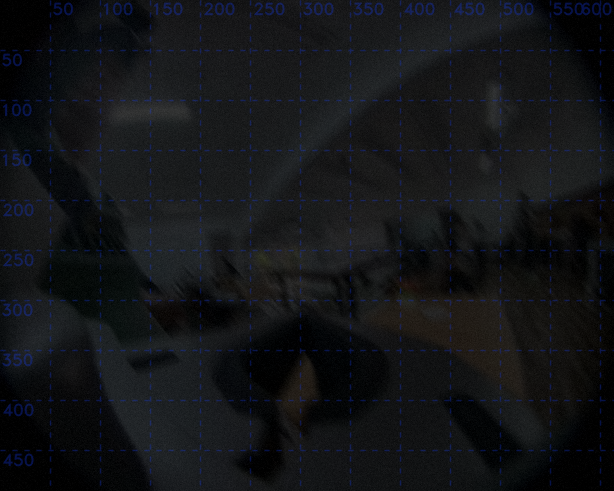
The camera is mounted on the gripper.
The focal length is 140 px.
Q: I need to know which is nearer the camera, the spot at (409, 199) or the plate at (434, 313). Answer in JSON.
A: {"value": "plate at (434, 313)"}
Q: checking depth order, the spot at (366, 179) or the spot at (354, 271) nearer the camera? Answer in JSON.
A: {"value": "spot at (354, 271)"}
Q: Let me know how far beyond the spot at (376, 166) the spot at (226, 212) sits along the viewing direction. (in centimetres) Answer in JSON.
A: {"value_cm": 66}
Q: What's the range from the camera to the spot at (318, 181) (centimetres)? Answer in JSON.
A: {"value_cm": 499}
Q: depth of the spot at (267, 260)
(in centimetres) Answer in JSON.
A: {"value_cm": 770}
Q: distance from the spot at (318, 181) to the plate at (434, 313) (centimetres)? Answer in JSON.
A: {"value_cm": 509}
